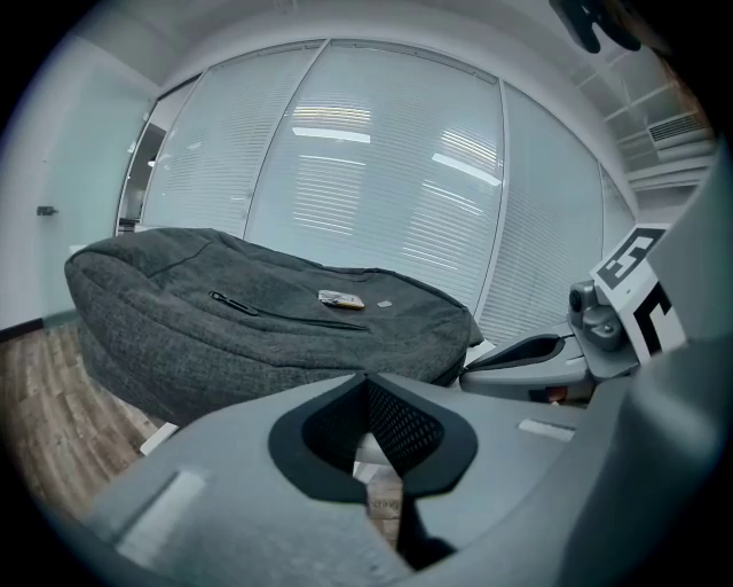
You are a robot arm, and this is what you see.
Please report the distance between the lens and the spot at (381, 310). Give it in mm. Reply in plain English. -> The range from the camera to the spot at (381, 310) is 274mm.
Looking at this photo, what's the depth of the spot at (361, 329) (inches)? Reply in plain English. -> Measured from the camera, the spot at (361, 329) is 7.9in away.
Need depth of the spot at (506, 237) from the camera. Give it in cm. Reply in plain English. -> The depth of the spot at (506, 237) is 64.9cm.
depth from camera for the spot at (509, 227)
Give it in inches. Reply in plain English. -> The spot at (509, 227) has a depth from the camera of 25.2in.
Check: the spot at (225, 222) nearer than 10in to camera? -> no
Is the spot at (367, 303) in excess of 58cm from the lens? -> no
